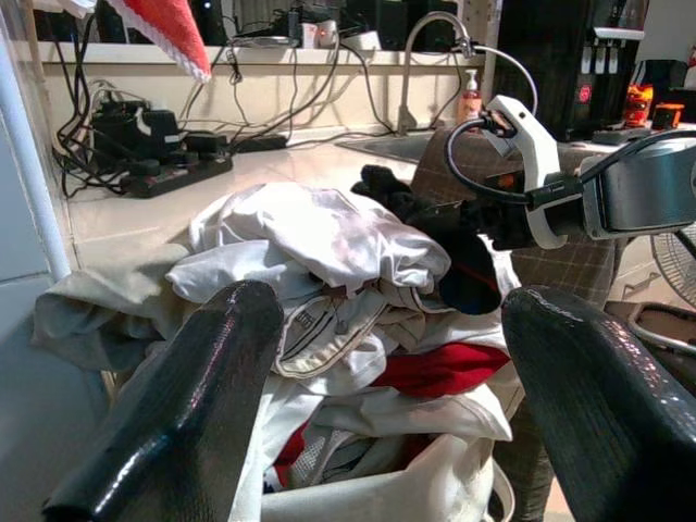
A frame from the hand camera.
How far from the camera would you say the spot at pixel column 323, row 33 is?
A: 4454 millimeters B: 554 millimeters C: 1110 millimeters D: 2223 millimeters
=> C
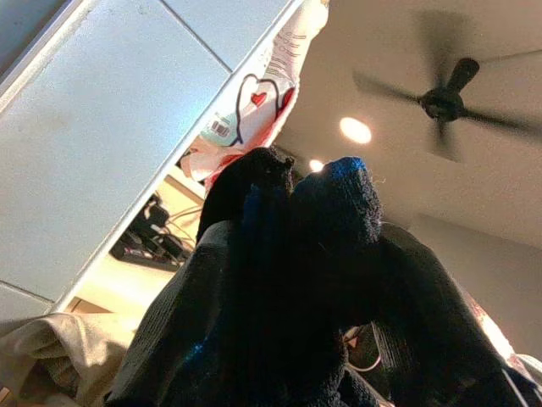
How far from the camera would you say the spot at pixel column 229, row 270 is?
A: 135 millimeters B: 78 millimeters
=> B
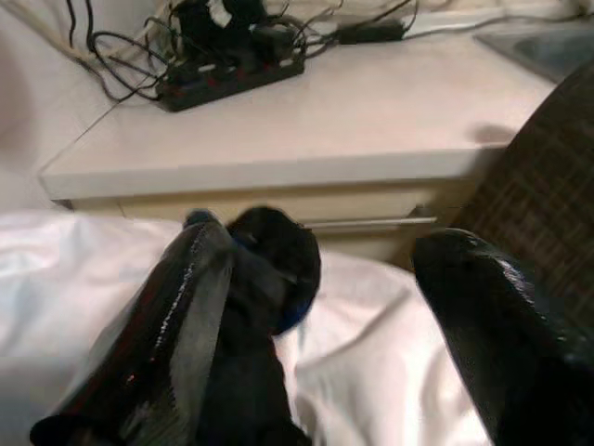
How far from the camera would you say the spot at pixel column 93, row 138 is?
A: 477 millimeters B: 921 millimeters C: 247 millimeters
=> A
